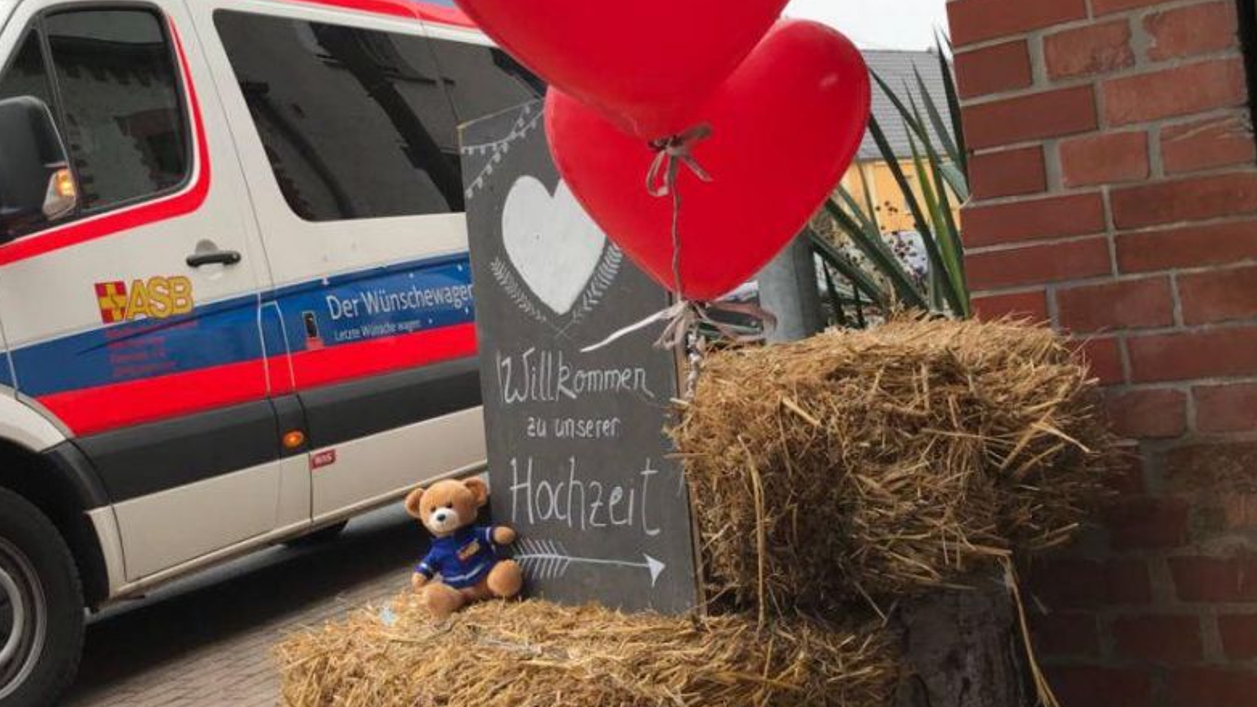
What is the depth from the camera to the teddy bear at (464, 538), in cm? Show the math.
Edges: (443, 480), (473, 603)
Actual size parallel to the image plane ≈ 27.6 cm
Apparent size = √((473 - 443)² + (603 - 480)²) = 127 px
Focal length ≈ 1430 px
Distance = focal length · actual size / apparent size = 1430 · 27.6 / 127 = 310.8 cm
